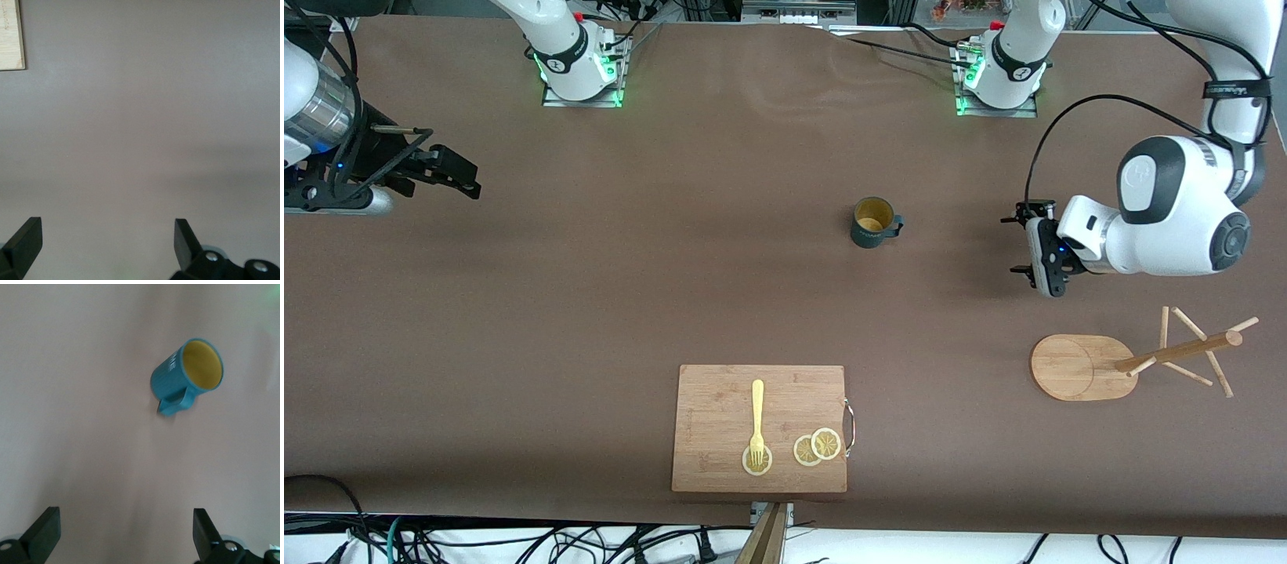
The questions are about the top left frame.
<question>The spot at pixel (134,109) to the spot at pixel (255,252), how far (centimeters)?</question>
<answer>52.3</answer>
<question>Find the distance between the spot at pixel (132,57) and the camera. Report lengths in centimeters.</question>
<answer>53.6</answer>
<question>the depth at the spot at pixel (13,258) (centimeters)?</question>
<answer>11.0</answer>
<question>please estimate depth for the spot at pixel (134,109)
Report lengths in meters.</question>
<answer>0.560</answer>
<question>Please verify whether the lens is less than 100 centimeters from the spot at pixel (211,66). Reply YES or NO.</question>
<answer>YES</answer>
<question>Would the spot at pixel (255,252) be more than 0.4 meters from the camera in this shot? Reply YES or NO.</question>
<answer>YES</answer>
